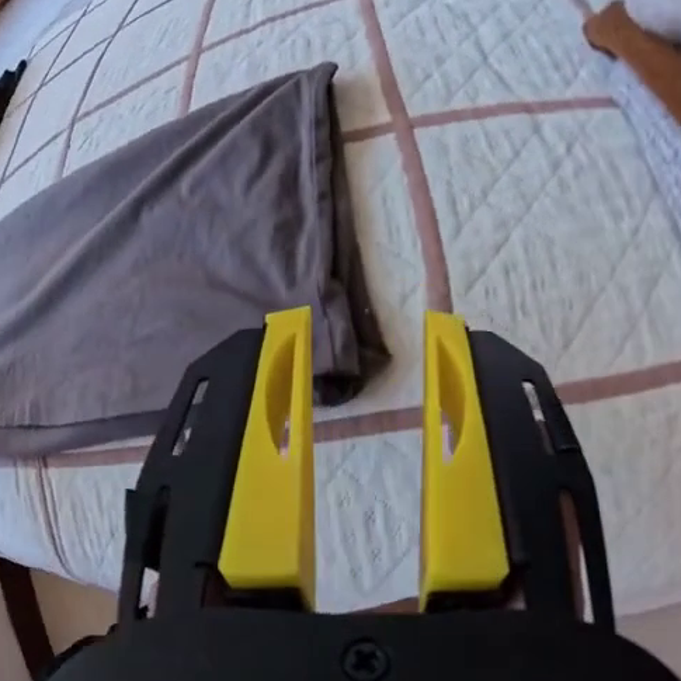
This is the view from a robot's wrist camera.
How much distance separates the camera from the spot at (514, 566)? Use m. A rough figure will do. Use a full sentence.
In this image, the depth of the spot at (514, 566) is roughly 0.06 metres.

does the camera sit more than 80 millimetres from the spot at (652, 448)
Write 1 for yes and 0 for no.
1

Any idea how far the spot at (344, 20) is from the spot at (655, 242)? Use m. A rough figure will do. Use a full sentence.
The straight-line distance between the spot at (344, 20) and the spot at (655, 242) is 0.30 metres.

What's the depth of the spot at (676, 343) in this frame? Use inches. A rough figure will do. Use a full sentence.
From where the picture was taken, the spot at (676, 343) is about 6 inches away.

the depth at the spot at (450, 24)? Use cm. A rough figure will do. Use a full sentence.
In this image, the depth of the spot at (450, 24) is roughly 25 centimetres.

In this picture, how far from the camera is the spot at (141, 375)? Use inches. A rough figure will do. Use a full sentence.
From the viewpoint of this photo, the spot at (141, 375) is 10 inches away.

